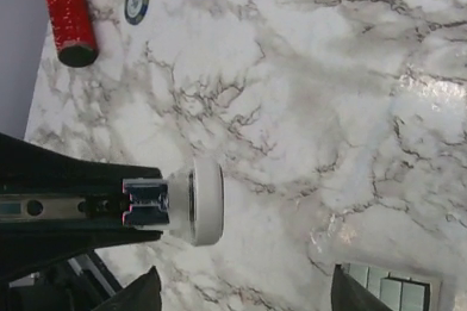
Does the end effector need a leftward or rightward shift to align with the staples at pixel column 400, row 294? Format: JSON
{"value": "right"}
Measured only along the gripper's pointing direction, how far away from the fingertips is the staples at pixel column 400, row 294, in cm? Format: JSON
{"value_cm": 4.6}
